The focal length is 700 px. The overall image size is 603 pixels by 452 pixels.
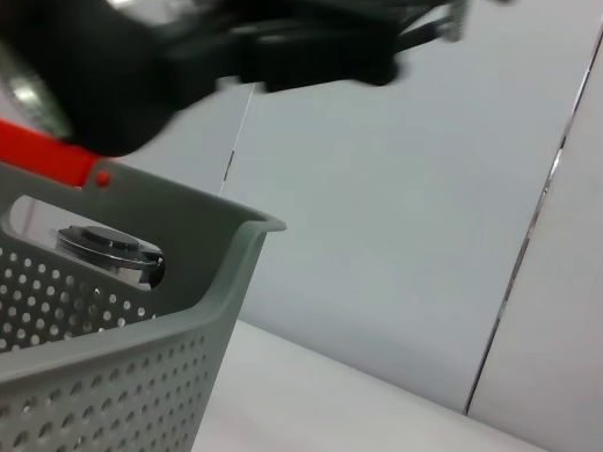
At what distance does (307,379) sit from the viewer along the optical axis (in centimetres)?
75.3

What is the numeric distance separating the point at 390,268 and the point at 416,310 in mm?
58

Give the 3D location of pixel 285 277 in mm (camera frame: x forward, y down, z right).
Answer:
(905, 66, -20)

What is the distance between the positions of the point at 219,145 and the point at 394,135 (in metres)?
0.23

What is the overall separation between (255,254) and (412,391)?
0.57 meters

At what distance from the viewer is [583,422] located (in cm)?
78.7

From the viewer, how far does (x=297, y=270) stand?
0.90 metres

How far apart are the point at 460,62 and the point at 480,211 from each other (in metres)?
0.18

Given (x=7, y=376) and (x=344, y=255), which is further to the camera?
(x=344, y=255)

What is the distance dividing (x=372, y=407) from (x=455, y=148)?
1.025ft

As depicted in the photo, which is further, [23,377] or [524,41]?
[524,41]

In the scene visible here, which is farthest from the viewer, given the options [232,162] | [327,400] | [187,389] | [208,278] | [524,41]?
[232,162]

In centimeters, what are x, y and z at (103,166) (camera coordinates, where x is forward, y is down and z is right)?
(39.9, -3.4, -11.3)

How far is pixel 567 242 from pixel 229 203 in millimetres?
533

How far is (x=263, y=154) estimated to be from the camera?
0.92 m

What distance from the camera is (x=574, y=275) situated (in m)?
0.79

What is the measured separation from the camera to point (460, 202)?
83.0cm

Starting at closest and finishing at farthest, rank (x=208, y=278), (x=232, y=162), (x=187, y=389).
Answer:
(x=187, y=389) → (x=208, y=278) → (x=232, y=162)

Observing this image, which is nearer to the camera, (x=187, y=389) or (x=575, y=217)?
(x=187, y=389)

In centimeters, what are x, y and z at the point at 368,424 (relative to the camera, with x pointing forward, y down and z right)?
(67.8, 18.8, 6.3)

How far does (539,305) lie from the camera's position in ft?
2.62

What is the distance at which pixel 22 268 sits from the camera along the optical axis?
0.41m

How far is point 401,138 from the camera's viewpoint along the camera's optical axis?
85.8 centimetres
